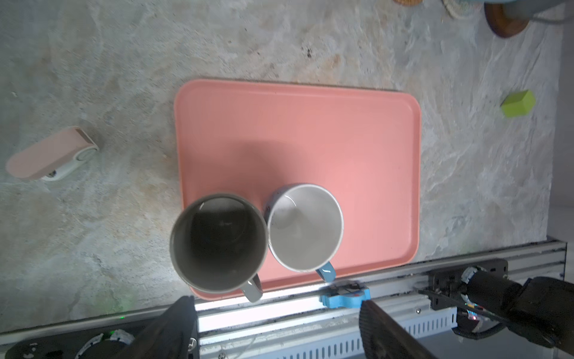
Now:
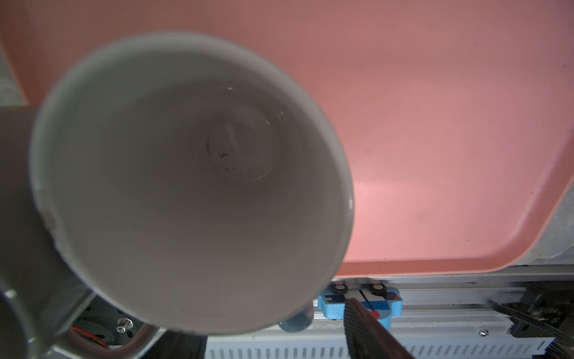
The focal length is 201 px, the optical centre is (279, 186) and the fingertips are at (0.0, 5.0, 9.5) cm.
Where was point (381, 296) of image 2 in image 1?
[357, 288]
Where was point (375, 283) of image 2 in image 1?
[352, 283]
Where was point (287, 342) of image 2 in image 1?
[305, 345]
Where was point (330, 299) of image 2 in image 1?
[330, 295]
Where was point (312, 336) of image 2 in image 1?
[321, 335]
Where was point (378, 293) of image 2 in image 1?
[355, 287]
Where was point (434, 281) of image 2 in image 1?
[382, 277]
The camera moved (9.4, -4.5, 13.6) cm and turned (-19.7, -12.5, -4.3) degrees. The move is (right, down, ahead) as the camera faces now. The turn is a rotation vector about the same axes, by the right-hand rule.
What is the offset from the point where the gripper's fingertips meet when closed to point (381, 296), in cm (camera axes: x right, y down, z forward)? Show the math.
Same point in image 1: (357, 288)
Lens distortion: small
Without the rotation = (357, 288) rotated by (19.7, 12.5, 4.3) degrees = (395, 224)
Shift in y = 224 - 296 = -72 px
Pixels from centre = 224 - 186 = 38 px
Depth = (focal length · move down - pixels from centre · move ahead) / shift = (201 · (-4.5) - 38 · 13.6) / (-72) = (-904.5 - 516.8) / (-72) = -1421.3 / (-72) = 19.7 cm
Right of the camera ≈ 10.0 cm
Down from the camera ≈ 10.0 cm
From the fingertips = (right, down, depth) - fingertips = (10.0, 10.0, 19.7) - (0.0, 5.0, 9.5) = (10.0, 5.0, 10.2) cm
Would the fingertips close on that exact spot? no
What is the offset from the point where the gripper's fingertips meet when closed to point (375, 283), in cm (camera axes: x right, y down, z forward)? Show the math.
Same point in image 1: (352, 283)
Lens distortion: small
Without the rotation = (352, 283) rotated by (19.7, 12.5, 4.3) degrees = (391, 219)
Shift in y = 219 - 283 = -64 px
Pixels from centre = 219 - 186 = 33 px
Depth = (focal length · move down - pixels from centre · move ahead) / shift = (201 · (-4.5) - 33 · 13.6) / (-64) = (-904.5 - 448.8) / (-64) = -1353.3 / (-64) = 21.1 cm
Right of the camera ≈ 10.1 cm
Down from the camera ≈ 9.5 cm
From the fingertips = (right, down, depth) - fingertips = (10.1, 9.5, 21.1) - (0.0, 5.0, 9.5) = (10.1, 4.5, 11.6) cm
Would the fingertips close on that exact spot? no
